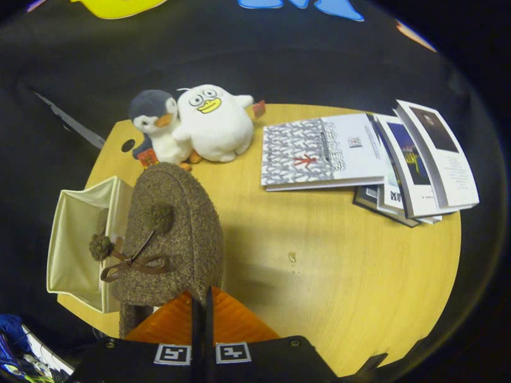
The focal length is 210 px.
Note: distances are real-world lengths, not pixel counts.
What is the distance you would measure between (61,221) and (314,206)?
55.9 centimetres

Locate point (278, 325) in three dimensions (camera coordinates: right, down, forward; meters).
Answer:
(0.065, 0.293, 0.327)

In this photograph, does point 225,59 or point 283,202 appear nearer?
point 283,202

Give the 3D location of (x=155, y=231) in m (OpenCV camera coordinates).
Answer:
(-0.074, 0.034, 0.139)

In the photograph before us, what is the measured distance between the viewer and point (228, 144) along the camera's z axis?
1.415 ft

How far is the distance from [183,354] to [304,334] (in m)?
0.38

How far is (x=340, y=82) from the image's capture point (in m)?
0.53

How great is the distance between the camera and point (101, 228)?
430 mm

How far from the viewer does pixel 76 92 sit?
20.48 inches

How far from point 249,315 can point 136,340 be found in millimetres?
63

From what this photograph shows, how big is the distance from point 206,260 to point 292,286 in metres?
0.30

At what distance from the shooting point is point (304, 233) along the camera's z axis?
406mm

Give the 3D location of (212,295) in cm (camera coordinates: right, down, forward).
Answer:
(-2.4, 7.7, 11.5)

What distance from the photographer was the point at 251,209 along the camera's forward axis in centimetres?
44.0

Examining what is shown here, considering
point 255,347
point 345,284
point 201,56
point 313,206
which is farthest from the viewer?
point 201,56

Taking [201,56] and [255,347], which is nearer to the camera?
[255,347]

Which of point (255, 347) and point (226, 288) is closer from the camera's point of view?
point (255, 347)

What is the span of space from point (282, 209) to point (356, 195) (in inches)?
6.84

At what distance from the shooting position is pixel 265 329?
0.08m

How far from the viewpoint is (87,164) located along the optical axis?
82.8cm

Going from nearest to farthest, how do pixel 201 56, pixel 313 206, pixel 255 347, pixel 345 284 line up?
pixel 255 347 < pixel 345 284 < pixel 313 206 < pixel 201 56

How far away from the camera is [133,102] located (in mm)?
324

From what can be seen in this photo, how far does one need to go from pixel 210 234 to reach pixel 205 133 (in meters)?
0.32
